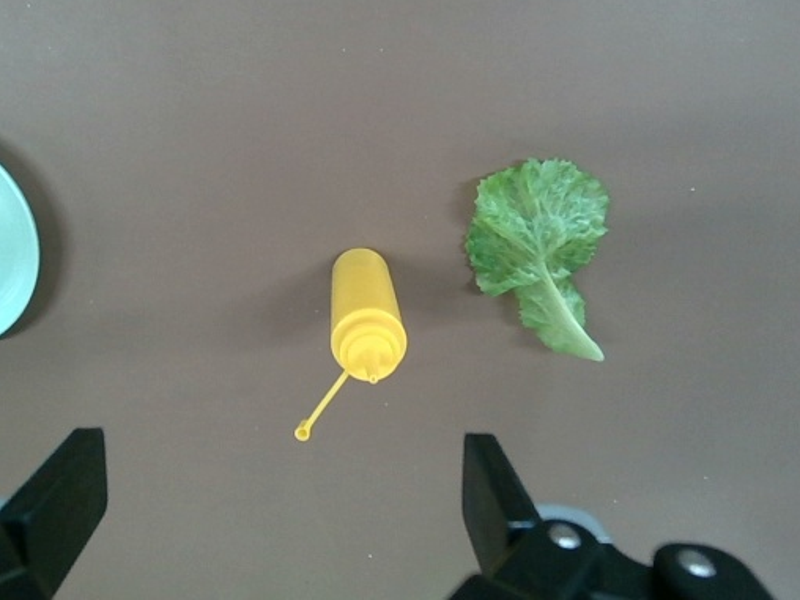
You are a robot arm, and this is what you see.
Work out how far left or right the yellow squeeze bottle is from the claw. (Unit: mm)
Probably 37 millimeters right.

Which way, and how far, should the hand shift sideways to be centered on the lettuce leaf (mm)?
180 millimeters right, approximately.

How far forward is the lettuce leaf, measured from the fingertips along where the gripper points (mm)?
325 millimeters from the fingertips.

How far do you have to raise or lower the gripper, in its own frame, to point straight at the lettuce leaf (mm)?
21 millimeters up in the wrist view.

